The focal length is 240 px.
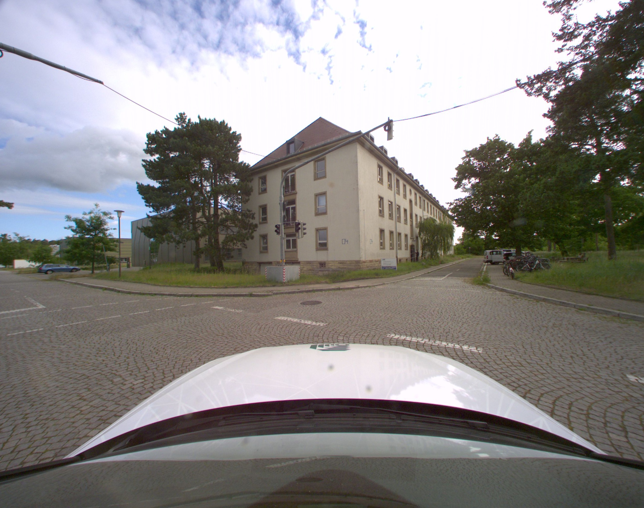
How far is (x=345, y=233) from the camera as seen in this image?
22.2 metres

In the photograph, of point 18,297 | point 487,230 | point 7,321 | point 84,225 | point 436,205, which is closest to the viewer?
point 7,321

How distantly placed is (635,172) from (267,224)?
86.7ft

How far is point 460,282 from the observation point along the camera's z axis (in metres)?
13.0

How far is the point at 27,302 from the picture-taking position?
31.4ft

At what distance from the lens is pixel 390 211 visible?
29.0m

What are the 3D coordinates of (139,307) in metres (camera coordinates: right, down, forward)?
(-6.37, 1.84, 8.20)

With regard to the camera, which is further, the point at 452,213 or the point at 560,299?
the point at 452,213

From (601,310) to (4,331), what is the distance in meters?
14.5

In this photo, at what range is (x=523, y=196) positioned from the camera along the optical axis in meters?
9.35

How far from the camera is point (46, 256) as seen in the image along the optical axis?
144 feet

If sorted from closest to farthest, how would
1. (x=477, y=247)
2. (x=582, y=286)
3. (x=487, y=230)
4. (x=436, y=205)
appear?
(x=582, y=286) → (x=487, y=230) → (x=436, y=205) → (x=477, y=247)

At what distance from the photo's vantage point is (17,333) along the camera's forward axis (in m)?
5.25

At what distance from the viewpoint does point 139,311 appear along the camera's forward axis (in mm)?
7214

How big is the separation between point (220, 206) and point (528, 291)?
2654 cm

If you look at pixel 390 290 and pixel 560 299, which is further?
pixel 390 290

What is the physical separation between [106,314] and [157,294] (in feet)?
16.0

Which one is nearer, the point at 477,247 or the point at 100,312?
the point at 100,312

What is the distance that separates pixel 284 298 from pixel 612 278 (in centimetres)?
1319

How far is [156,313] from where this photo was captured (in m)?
6.86

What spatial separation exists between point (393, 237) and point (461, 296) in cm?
2080

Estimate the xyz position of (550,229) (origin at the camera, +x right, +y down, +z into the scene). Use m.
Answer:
(19.33, -1.97, 20.77)

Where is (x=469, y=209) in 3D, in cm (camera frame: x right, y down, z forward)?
(1477, -444, 2491)
